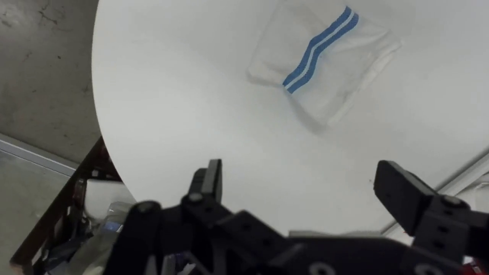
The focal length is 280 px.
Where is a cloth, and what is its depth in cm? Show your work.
Location: (344, 64)
Edge pixels: (270, 20), (363, 87)
Size in the image = sqrt((363 - 270)**2 + (87 - 20)**2) = 115 px
Actual size ~ 15.6 cm
Depth = focal length * actual size / size in the image = 280 * 15.6 / 115 = 38.0 cm
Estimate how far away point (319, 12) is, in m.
0.369
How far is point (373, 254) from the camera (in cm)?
8.9
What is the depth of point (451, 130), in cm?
45.4
